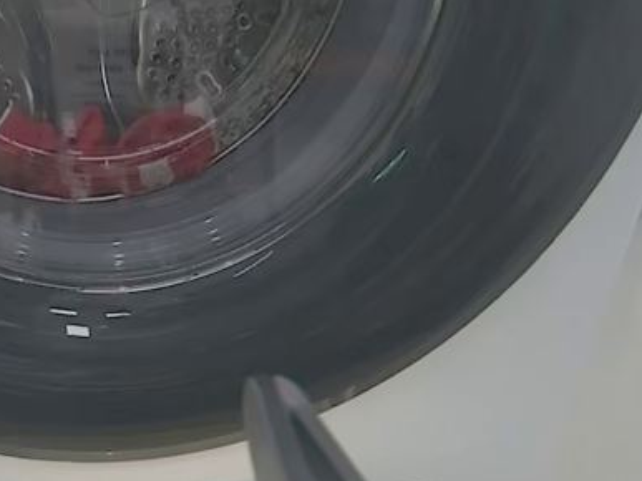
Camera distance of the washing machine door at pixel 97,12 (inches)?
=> 15.4 inches
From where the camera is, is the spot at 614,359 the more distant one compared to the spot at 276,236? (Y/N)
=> Y
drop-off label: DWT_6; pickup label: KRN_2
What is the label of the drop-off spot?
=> The drop-off label is DWT_6.
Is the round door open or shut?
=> Shut
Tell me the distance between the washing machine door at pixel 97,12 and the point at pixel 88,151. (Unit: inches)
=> 2.9 inches
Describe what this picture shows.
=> A close view of the round, dark-rimmed door of a white front-loading washing machine, with something red visible through the glass and a grey gripper tip at the bottom.
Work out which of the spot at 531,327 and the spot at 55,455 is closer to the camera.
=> the spot at 55,455
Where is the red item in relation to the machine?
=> Inside the drum
